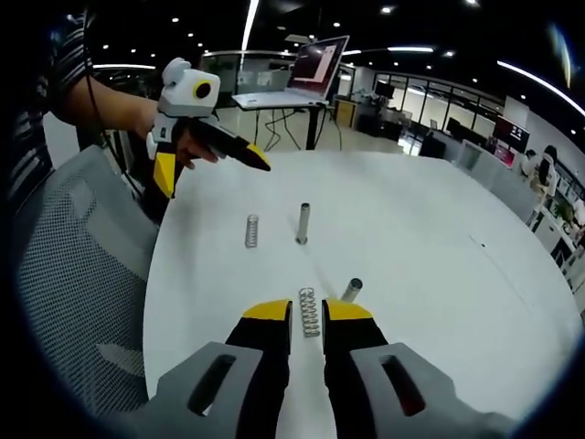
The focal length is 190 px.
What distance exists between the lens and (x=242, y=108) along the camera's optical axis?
44.6 cm

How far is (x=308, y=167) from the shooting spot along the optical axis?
0.461 metres

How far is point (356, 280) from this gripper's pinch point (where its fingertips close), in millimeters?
49

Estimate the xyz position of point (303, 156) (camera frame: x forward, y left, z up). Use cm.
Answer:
(52.4, -1.1, 16.8)

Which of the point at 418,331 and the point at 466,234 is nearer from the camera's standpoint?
the point at 418,331

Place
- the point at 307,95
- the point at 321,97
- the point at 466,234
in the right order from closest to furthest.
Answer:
1. the point at 466,234
2. the point at 321,97
3. the point at 307,95

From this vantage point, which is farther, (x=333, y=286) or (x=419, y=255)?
(x=419, y=255)

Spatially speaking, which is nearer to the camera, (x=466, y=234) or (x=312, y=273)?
(x=312, y=273)

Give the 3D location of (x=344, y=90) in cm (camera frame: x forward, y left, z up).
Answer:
(472.5, -130.0, 373.4)

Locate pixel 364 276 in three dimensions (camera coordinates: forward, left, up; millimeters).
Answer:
(220, -78, -73)

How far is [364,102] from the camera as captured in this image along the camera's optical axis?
3876 mm

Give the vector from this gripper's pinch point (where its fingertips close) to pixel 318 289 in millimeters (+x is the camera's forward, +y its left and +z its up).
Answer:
(76, -16, -18)

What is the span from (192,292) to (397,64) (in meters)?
6.553

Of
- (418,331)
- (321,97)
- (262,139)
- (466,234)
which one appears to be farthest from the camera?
(262,139)

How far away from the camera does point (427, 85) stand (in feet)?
11.582

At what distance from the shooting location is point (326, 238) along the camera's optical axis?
10.64 inches

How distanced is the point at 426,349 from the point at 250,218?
0.937ft

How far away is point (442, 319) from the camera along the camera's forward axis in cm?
16.4

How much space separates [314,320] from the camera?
0.560 ft

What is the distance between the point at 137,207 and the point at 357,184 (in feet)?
1.413

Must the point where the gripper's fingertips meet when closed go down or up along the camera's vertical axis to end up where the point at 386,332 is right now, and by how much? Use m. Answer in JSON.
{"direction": "down", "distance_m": 0.057}

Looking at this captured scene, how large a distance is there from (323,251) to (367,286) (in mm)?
74

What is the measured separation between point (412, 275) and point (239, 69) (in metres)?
5.886

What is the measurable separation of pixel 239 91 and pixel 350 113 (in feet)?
10.000

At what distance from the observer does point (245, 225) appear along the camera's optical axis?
0.904ft

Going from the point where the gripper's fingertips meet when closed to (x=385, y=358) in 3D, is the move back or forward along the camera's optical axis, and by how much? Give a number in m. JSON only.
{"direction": "back", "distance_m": 0.074}

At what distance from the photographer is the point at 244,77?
4.175 meters
